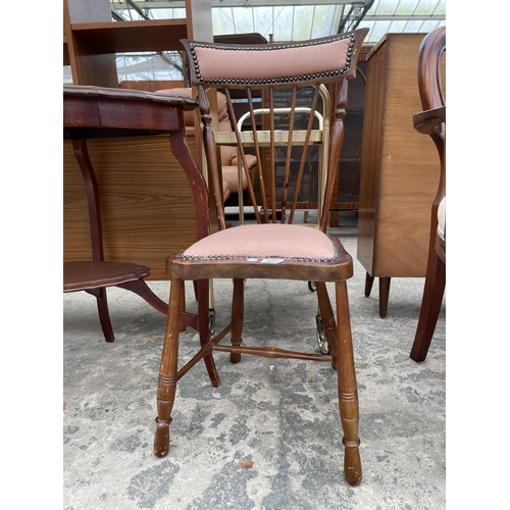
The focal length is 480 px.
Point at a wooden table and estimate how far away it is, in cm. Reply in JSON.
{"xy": [114, 126], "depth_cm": 115.4}
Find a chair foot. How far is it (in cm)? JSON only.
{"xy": [352, 463], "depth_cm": 95.0}
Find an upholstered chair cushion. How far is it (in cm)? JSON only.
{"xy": [264, 244], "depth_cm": 100.3}
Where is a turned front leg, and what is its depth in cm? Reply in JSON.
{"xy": [348, 388], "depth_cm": 95.4}
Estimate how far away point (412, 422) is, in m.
1.126
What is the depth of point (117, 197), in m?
1.730
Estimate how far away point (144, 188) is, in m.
1.717
